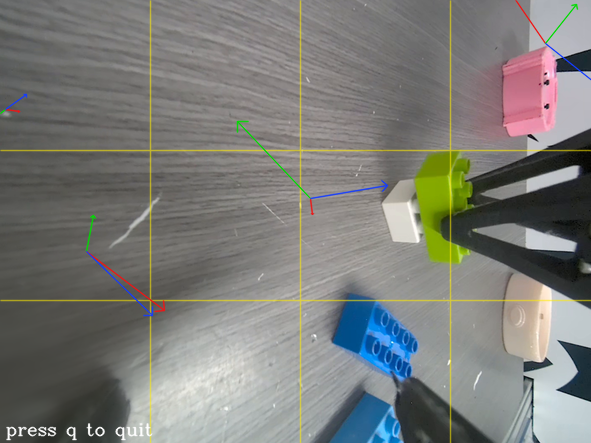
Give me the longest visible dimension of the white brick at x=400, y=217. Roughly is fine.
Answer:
The estimate for the length of the white brick at x=400, y=217 is 4 cm.
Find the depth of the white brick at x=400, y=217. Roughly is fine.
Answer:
The white brick at x=400, y=217 is at a depth of 19 cm.
